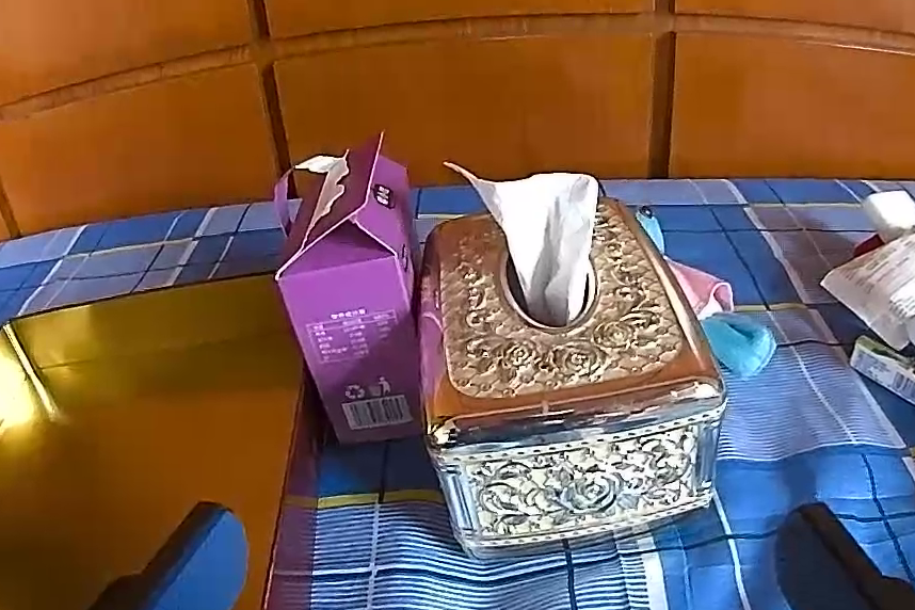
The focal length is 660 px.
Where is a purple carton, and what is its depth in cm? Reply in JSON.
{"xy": [349, 287], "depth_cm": 30.1}
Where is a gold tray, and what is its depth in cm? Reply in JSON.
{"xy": [87, 427], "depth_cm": 37.6}
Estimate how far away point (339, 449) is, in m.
0.354
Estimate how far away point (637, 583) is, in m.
0.271
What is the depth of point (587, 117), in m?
0.622
